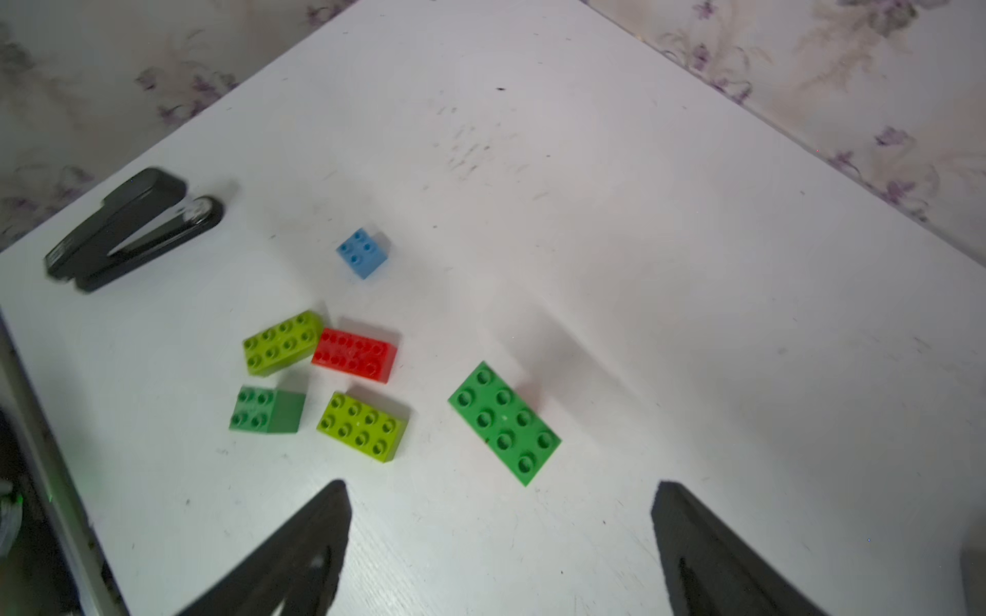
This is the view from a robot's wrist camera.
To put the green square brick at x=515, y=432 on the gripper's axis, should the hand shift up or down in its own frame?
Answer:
down
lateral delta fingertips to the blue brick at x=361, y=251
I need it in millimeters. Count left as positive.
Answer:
133
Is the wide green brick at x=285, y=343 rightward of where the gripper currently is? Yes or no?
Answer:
No
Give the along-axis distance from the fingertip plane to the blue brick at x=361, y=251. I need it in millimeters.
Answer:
254
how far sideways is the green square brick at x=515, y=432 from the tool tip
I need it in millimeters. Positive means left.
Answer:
-9
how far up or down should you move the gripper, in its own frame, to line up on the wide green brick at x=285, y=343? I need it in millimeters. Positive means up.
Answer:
-75
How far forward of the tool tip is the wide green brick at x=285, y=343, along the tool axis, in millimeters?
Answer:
195
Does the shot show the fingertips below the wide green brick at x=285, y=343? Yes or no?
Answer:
Yes
